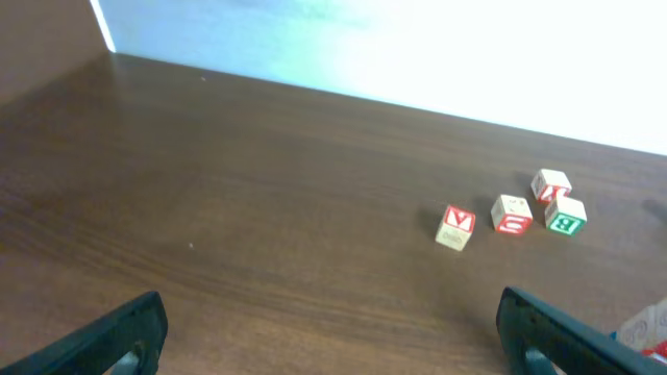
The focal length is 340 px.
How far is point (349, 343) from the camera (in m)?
0.281
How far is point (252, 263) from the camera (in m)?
0.330
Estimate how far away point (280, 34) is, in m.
0.574
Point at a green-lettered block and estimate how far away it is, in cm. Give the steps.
Pixel: (566, 211)
Edges: (561, 232), (570, 198)
Apparent size = √((570 - 561)² + (232 - 198)²) = 35 px
Actual size ≈ 4.2 cm
Distance from the camera = focal length · actual size / apparent size = 340 · 4.2 / 35 = 40.8 cm
